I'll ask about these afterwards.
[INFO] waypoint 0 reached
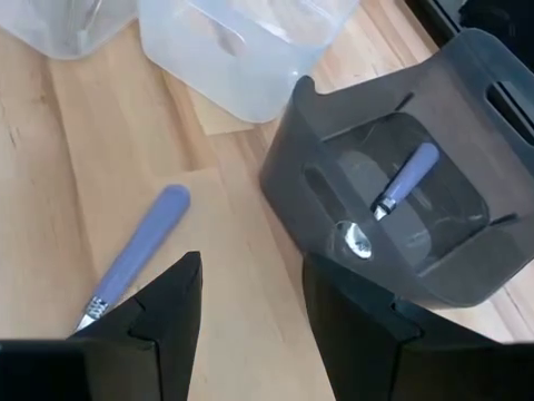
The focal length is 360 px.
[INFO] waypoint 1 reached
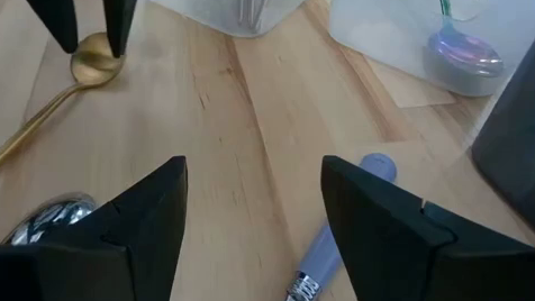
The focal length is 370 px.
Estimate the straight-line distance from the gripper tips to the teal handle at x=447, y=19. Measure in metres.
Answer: My estimate: 0.179 m.
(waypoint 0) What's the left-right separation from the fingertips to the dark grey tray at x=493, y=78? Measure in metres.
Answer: My estimate is 0.189 m to the right.
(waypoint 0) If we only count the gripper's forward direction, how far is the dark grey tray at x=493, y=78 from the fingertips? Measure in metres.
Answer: 0.184 m or so.
